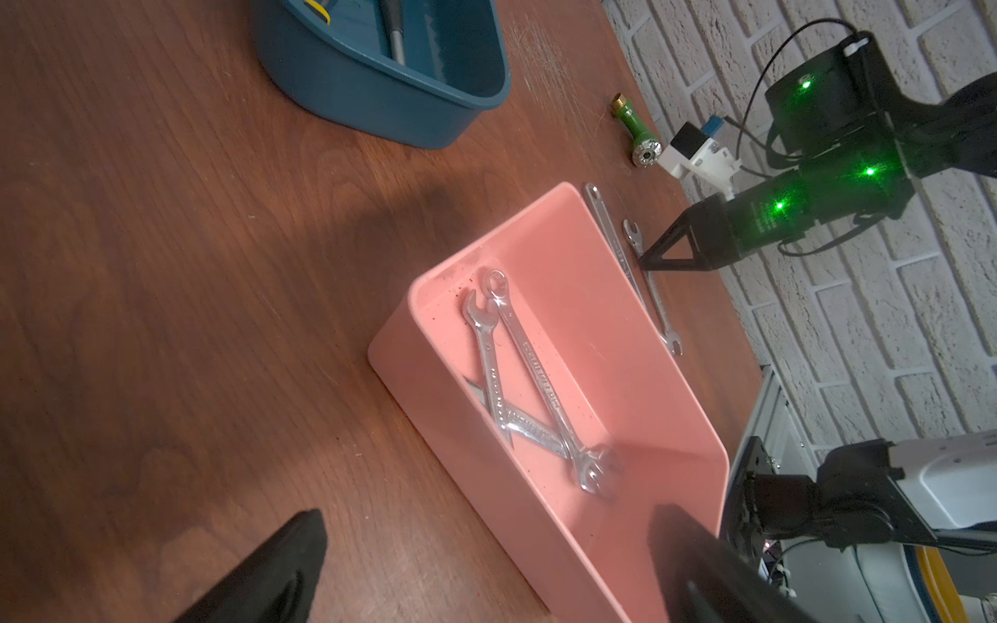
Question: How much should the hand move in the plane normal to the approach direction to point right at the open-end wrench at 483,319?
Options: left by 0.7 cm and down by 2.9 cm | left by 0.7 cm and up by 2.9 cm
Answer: left by 0.7 cm and down by 2.9 cm

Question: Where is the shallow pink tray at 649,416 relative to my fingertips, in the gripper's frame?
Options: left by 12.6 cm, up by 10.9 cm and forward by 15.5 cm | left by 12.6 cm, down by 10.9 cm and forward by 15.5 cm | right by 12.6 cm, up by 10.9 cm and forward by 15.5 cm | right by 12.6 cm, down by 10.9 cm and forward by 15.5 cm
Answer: right by 12.6 cm, down by 10.9 cm and forward by 15.5 cm

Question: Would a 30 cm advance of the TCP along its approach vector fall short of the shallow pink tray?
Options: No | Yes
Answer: No

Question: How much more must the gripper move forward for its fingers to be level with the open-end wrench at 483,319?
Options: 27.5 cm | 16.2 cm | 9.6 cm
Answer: 16.2 cm

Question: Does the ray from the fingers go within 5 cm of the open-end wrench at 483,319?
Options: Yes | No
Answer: Yes

